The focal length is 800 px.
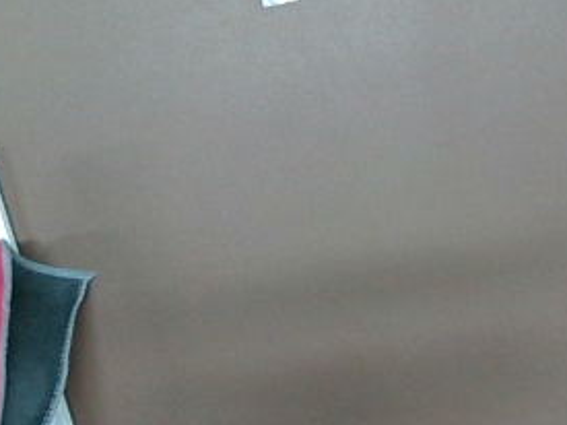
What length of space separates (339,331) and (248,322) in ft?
0.21

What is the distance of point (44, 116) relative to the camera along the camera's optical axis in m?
0.57

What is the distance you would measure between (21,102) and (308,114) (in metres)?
0.20

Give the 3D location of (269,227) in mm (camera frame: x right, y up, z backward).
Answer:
(-9, -11, -570)

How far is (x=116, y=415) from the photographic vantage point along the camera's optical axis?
0.60 m

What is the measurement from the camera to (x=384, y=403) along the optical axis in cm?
57.8

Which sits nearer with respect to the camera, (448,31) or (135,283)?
(448,31)

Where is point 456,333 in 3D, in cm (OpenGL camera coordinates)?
(12.6, -8.7, -56.6)

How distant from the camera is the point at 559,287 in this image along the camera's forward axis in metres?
0.56

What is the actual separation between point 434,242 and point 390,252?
0.03 m

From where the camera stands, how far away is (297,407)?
585 millimetres

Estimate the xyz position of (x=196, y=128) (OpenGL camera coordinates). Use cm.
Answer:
(-5.8, 5.7, -56.5)

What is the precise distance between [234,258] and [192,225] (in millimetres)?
37

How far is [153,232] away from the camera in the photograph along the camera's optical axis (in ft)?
1.90

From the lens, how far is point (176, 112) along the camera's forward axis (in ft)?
1.85

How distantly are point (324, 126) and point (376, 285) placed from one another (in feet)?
0.39

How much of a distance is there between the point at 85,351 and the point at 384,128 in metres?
0.27

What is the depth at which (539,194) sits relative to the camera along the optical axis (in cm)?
54.8

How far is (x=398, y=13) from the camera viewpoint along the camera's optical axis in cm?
54.1

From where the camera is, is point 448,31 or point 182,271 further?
point 182,271

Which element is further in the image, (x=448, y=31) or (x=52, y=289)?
(x=52, y=289)
